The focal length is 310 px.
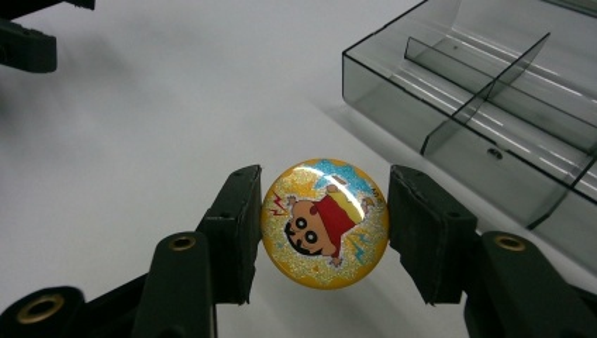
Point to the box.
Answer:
(486, 120)

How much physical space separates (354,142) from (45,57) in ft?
0.586

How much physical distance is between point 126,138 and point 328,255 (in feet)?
0.587

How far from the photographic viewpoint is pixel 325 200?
0.090 m

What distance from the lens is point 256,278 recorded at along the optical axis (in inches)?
5.77

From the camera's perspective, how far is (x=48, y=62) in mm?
169

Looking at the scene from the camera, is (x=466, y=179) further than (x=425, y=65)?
No

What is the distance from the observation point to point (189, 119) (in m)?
0.212

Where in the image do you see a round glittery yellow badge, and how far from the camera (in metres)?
(324, 223), 0.089 metres

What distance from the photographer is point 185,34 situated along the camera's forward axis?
0.273 m

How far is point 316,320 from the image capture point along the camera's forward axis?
0.134 meters

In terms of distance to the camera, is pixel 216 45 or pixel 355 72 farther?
pixel 216 45

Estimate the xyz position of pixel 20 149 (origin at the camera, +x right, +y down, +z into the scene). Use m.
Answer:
(-0.191, -0.013, 0.209)

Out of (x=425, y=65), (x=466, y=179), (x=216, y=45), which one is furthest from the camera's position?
(x=216, y=45)

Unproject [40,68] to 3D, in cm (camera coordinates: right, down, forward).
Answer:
(-14.2, -5.5, 16.8)

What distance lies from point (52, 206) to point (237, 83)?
0.461 ft

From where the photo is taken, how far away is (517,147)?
0.171 metres

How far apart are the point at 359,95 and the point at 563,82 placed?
0.136 m

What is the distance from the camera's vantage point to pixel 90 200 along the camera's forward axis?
18.0cm
